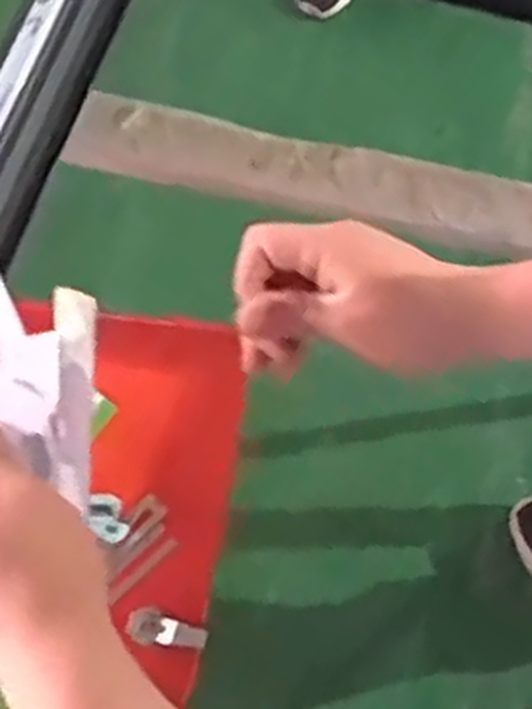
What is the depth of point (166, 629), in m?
0.808
